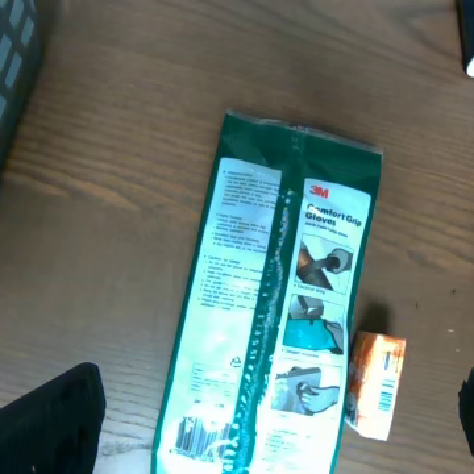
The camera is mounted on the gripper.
[INFO] required jaw opening for the small orange box: 3 cm
[INFO] the small orange box measured length: 7 cm
